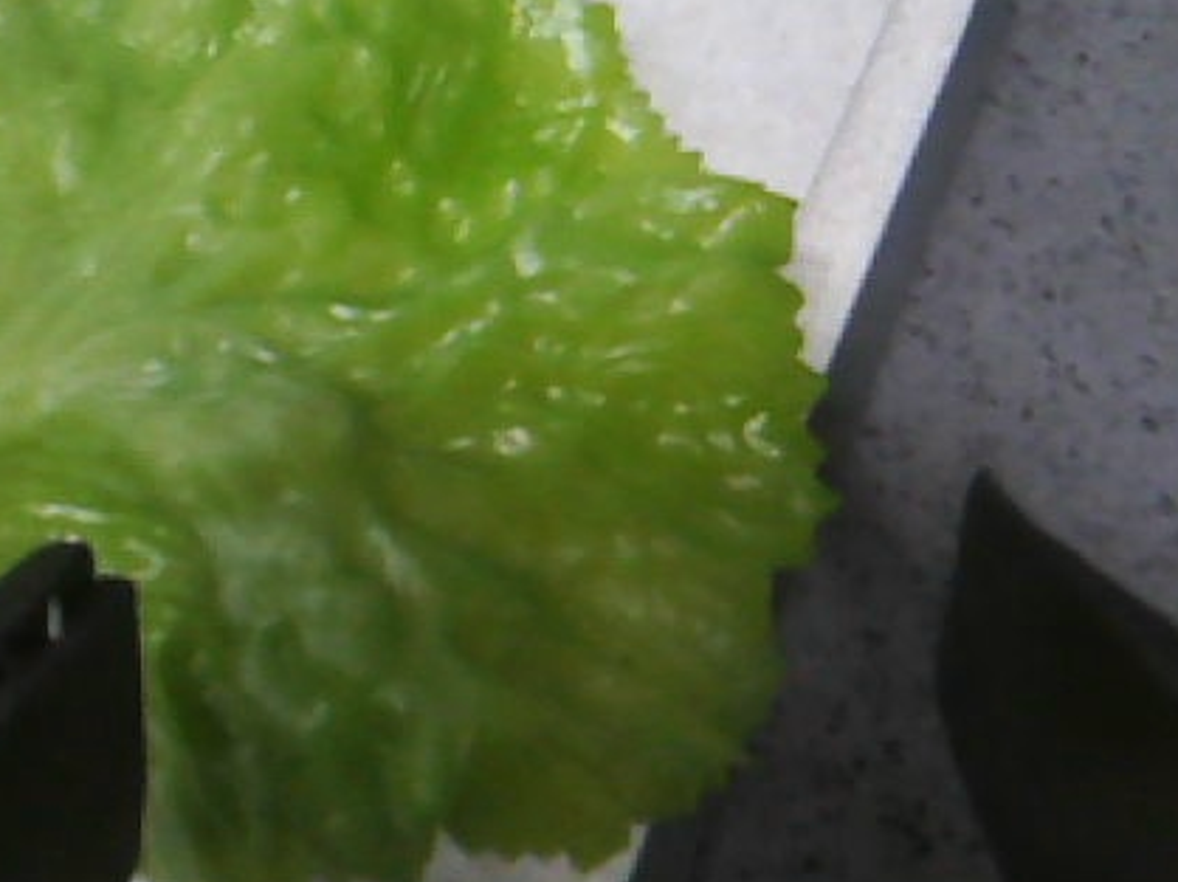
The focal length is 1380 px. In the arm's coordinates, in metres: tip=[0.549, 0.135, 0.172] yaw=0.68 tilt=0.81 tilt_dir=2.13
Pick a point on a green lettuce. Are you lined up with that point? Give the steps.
Green lettuce: at (319, 288)
Where the gripper would land if lowered straight down: (523, 662)
Error right in the picture ≈ -0.020 m
Error up in the picture ≈ 0.037 m
Picture right, in the arm's axes = (cos(yaw), sin(yaw)) = (cos(0.68), sin(0.68)) = (0.778, 0.629)
Picture up, in the arm's axes = (-sin(yaw), cos(yaw)) = (-0.629, 0.778)
Move = error right * picture right + error up * picture up = -0.020 * (0.778, 0.629) + 0.037 * (-0.629, 0.778) = (-0.039, 0.016) m
Target = tip + move = (0.549, 0.135) + (-0.039, 0.016) = (0.510, 0.151) m
Length of the move = sqrt((-0.039)^2 + 0.016^2) = 0.042 m
Lined up (within 0.02 m)? 0.042 >= 0.02, so no
